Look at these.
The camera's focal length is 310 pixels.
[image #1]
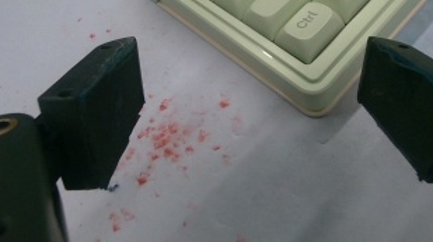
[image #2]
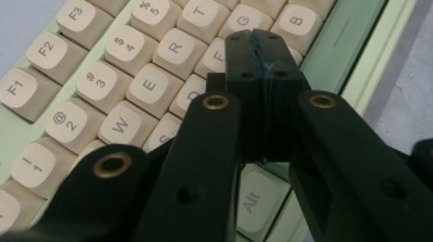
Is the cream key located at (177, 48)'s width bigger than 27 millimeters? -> no
